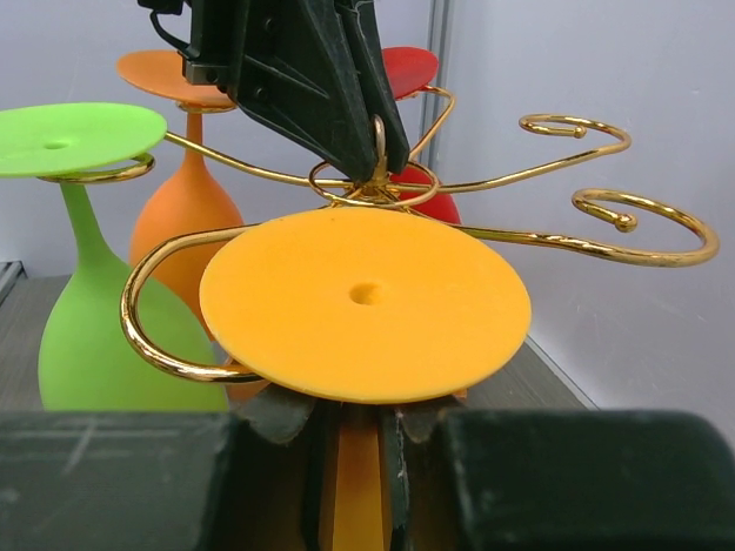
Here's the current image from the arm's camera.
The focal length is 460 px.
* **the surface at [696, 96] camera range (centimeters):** 39.4
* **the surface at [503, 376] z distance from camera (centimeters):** 56.8
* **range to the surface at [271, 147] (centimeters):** 79.7
